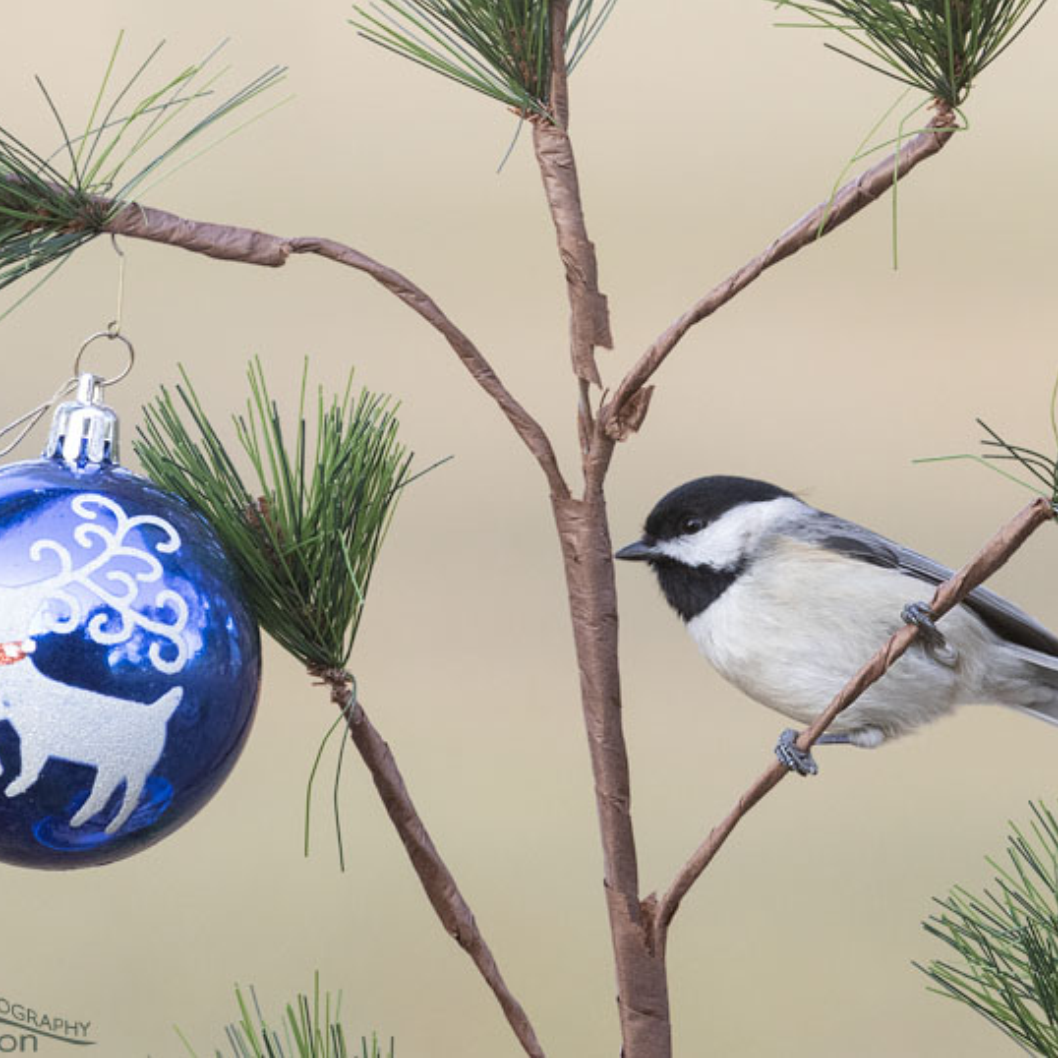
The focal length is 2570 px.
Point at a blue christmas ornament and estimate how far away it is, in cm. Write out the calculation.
Location: (58, 657)
Edge pixels: (38, 866), (85, 374)
Span in pixels = √((85 - 38)² + (866 - 374)²) = 494 px
Physical span ≈ 7.7 cm
Distance = focal length · physical span / span in pixels = 2570 · 7.7 / 494 = 40.1 cm
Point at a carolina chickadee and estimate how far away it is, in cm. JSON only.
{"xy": [852, 600], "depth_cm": 50.8}
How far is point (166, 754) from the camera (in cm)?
40.3
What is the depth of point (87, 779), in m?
0.399
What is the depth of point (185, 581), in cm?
40.8
